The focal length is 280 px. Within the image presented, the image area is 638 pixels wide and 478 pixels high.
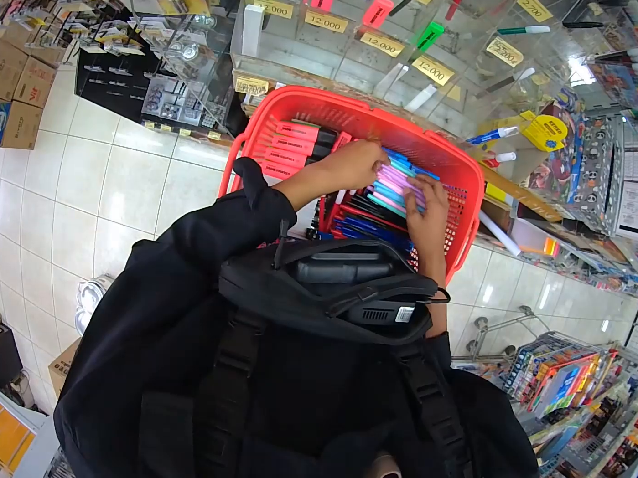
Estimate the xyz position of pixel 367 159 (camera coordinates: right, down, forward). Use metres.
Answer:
(0.070, -0.114, 0.392)

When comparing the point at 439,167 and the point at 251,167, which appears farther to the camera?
the point at 439,167

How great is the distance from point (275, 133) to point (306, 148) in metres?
0.062

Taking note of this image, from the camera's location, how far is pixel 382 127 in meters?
0.495

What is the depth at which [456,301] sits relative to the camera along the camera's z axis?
155.2cm

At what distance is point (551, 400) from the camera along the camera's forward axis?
899 millimetres

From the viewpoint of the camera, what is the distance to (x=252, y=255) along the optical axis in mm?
280

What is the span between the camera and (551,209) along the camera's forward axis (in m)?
0.478

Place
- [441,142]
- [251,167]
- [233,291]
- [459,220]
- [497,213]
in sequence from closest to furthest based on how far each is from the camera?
1. [233,291]
2. [251,167]
3. [441,142]
4. [459,220]
5. [497,213]

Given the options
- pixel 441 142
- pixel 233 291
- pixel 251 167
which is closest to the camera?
pixel 233 291

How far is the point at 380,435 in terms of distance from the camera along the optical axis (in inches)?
6.41

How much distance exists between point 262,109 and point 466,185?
0.373m

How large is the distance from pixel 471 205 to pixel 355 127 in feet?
0.844

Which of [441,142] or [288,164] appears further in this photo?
[288,164]

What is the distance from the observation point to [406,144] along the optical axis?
0.503 metres

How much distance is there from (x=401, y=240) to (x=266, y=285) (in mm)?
339

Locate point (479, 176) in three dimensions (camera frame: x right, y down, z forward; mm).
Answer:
(271, -105, 413)

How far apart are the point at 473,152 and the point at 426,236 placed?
0.561 feet

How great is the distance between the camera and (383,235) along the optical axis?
52.2 centimetres

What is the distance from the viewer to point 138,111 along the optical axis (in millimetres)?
920

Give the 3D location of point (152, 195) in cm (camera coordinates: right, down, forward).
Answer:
(-81.8, -20.5, 119.4)

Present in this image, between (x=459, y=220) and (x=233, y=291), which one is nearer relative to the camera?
(x=233, y=291)

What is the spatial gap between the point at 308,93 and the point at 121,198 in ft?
4.087
